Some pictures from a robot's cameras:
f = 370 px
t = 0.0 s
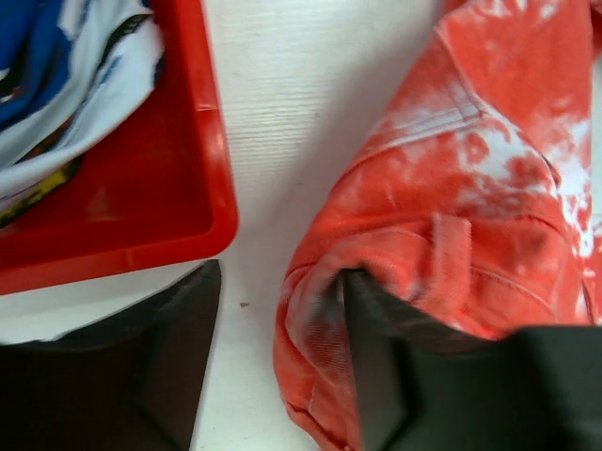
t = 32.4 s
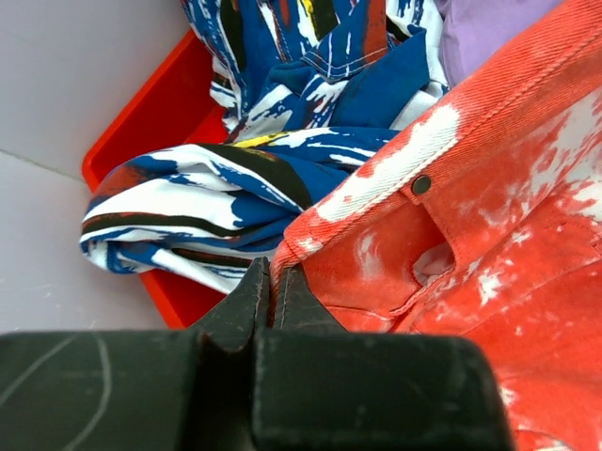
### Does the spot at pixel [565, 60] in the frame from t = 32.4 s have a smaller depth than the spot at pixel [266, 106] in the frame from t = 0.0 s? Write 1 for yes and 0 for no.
1

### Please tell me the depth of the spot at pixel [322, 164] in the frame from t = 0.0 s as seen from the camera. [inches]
11.1

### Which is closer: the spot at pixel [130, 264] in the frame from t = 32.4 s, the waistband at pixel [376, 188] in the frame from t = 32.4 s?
waistband at pixel [376, 188] in the frame from t = 32.4 s

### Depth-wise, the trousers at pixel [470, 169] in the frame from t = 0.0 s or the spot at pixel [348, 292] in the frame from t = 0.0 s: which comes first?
spot at pixel [348, 292] in the frame from t = 0.0 s

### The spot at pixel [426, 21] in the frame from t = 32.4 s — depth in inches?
10.7

